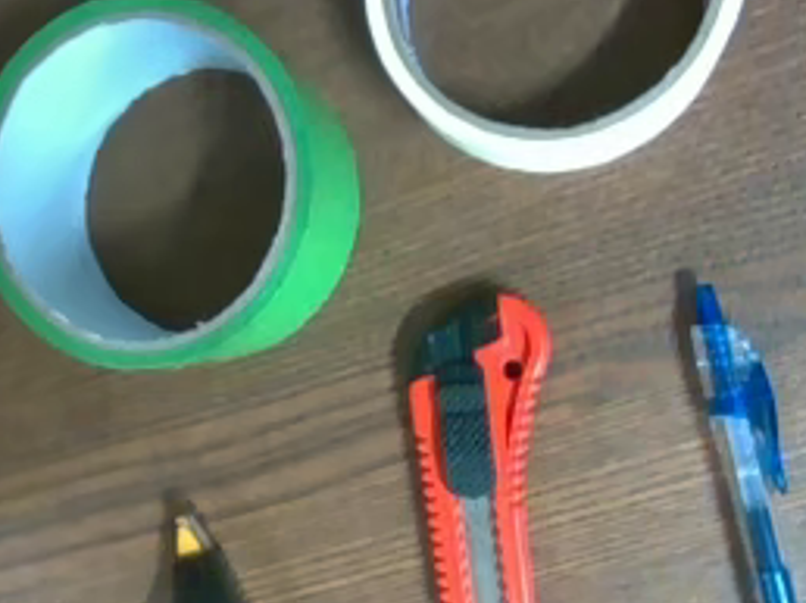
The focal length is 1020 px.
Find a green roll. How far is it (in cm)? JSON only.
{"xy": [129, 39], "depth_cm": 25.4}
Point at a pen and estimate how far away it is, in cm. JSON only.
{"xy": [726, 357], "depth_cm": 25.4}
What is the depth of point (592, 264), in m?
0.267
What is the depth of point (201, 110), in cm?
29.1
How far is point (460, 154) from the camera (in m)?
0.274
